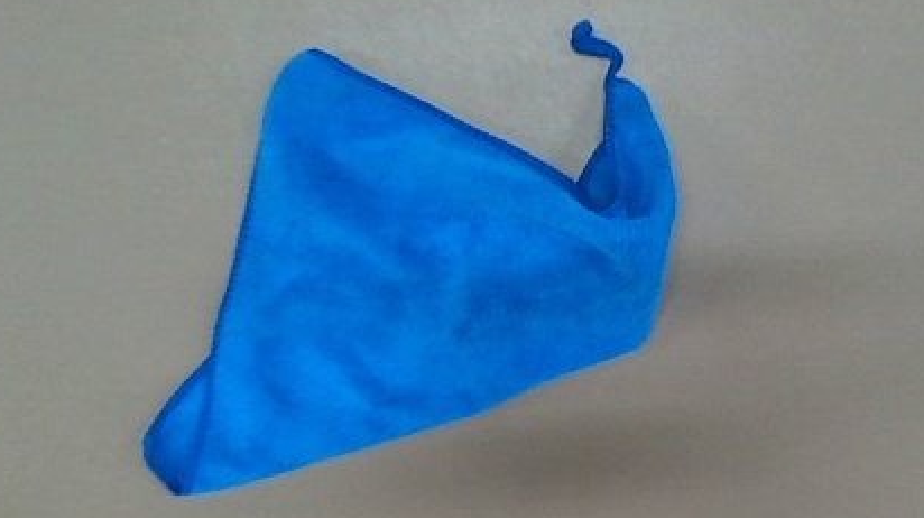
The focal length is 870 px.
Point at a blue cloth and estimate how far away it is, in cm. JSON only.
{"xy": [424, 272], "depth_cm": 44.1}
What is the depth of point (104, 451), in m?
0.472
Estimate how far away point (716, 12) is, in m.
0.419
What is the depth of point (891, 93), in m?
0.427
